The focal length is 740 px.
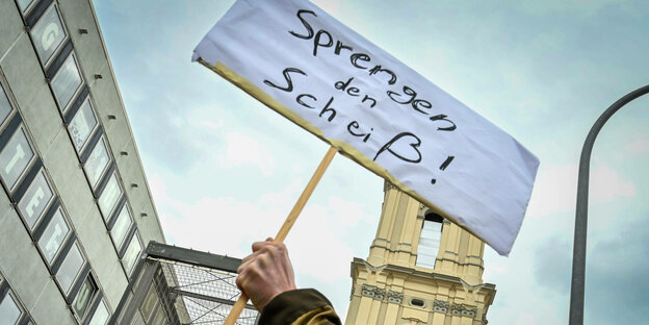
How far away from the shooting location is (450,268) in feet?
114

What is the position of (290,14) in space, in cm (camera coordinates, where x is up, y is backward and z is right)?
(104, -523, -24)

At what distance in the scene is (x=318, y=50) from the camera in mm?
5141

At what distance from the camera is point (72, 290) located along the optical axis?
21.6 metres

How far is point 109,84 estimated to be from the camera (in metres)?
23.0

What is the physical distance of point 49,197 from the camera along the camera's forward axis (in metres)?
20.0

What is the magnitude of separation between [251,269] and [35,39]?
17.8m

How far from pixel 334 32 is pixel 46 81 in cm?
1588

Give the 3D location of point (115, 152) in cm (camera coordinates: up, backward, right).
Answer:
(32, -2386, -671)

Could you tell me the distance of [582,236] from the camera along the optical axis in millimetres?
7453

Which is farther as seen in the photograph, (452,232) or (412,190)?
(452,232)

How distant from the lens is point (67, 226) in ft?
69.1

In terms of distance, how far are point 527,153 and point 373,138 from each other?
4.31 ft

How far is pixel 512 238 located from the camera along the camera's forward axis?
5008 mm

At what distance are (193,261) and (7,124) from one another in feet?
30.6

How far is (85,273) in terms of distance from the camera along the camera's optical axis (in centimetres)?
2239

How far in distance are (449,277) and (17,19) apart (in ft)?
74.5

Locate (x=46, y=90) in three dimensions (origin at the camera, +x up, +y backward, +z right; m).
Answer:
(1.90, -19.45, -7.29)

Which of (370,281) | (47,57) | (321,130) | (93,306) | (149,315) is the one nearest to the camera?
(321,130)

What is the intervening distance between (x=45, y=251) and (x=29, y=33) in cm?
572

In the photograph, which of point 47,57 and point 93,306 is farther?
point 93,306

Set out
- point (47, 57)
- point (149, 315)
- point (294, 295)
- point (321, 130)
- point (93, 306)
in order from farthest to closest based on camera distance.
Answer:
point (93, 306)
point (47, 57)
point (149, 315)
point (321, 130)
point (294, 295)

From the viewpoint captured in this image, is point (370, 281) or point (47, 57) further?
point (370, 281)
